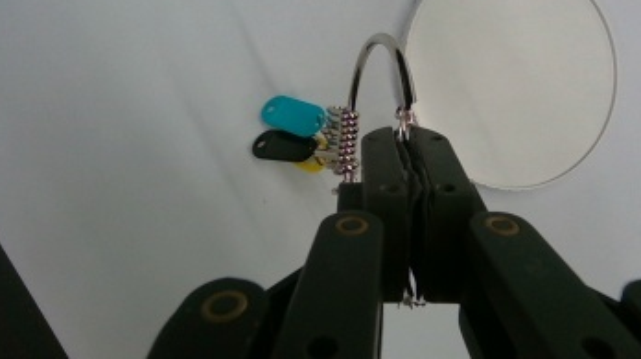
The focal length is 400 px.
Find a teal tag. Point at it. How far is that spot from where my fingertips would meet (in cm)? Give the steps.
Where the fingertips would meet: at (399, 161), depth ≈ 11.2 cm
Teal tag: at (293, 115), depth ≈ 25.8 cm
Ahead = object depth − fingertip depth = 25.8 − 11.2 = 14.6 cm
Right of the fingertips ≈ -5.6 cm
Down from the fingertips ≈ -2.1 cm
Distance = √(ahead² + right² + down²) = √(14.6² + (-5.6)² + (-2.1)²) = 15.8 cm
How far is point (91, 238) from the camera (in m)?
0.238
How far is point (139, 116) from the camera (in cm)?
24.3
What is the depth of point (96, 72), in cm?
23.8
